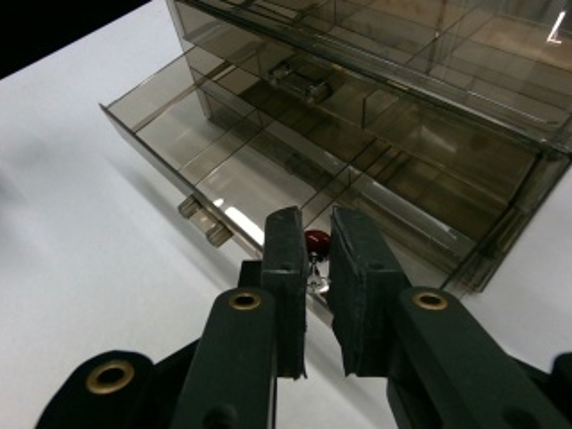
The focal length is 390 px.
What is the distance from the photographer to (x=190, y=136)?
1.021 ft

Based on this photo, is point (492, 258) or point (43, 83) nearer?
point (492, 258)

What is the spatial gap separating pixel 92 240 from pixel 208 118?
13.2 cm

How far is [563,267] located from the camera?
212 millimetres

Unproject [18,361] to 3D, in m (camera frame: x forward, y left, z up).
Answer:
(0.215, 0.150, -0.083)

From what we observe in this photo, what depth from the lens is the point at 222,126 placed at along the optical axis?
313mm

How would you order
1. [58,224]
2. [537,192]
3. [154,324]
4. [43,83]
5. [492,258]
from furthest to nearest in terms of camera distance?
[43,83] > [58,224] > [154,324] > [492,258] > [537,192]

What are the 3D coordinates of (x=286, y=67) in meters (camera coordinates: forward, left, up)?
(0.197, 0.000, 0.075)

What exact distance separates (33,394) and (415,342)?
0.223 meters

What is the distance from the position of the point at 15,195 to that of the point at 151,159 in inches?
5.58

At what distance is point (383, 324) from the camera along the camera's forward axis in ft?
0.246

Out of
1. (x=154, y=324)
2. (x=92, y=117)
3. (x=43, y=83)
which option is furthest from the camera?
(x=43, y=83)

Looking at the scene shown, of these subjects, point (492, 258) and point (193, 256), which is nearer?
point (492, 258)

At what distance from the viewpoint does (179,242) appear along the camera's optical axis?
0.826 ft

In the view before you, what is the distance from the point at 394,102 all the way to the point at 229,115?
15.8 centimetres

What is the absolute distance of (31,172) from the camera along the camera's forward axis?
0.308 m

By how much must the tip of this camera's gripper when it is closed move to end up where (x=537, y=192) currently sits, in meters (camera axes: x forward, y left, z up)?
(0.026, -0.082, 0.014)

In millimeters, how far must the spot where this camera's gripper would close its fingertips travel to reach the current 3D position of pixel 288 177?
164

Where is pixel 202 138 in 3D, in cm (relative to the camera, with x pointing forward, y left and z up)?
(30.8, 6.6, 6.0)

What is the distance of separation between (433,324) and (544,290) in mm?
184

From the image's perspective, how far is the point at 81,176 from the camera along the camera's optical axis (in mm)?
299

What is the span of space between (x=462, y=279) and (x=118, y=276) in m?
0.195

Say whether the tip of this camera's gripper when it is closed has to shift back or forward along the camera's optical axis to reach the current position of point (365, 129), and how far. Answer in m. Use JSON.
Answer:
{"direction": "forward", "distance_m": 0.074}

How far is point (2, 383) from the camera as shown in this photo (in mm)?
208

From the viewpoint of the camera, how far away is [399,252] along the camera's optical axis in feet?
0.748

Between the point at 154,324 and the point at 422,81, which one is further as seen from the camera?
the point at 154,324

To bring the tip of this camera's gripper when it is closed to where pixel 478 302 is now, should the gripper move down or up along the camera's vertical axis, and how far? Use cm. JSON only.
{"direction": "down", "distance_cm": 4.0}
